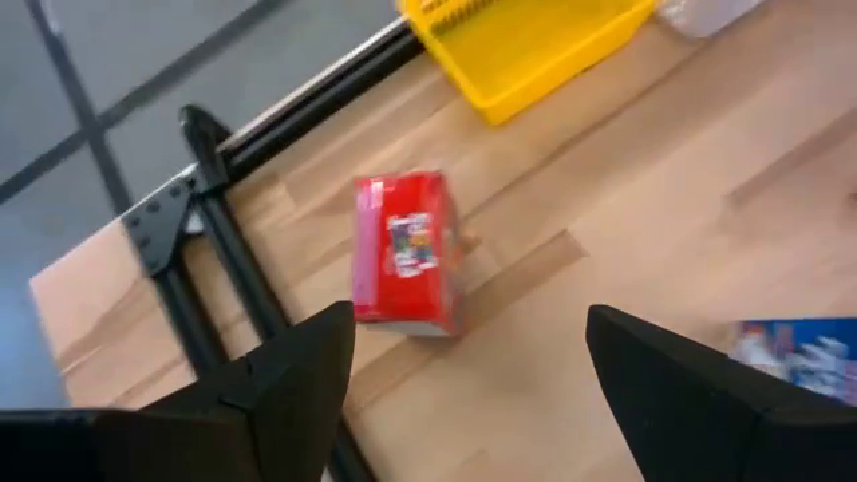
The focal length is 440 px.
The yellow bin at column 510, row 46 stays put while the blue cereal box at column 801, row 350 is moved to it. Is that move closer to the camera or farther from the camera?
farther

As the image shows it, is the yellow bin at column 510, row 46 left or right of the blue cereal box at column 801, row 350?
left

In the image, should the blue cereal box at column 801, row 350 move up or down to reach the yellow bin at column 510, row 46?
up

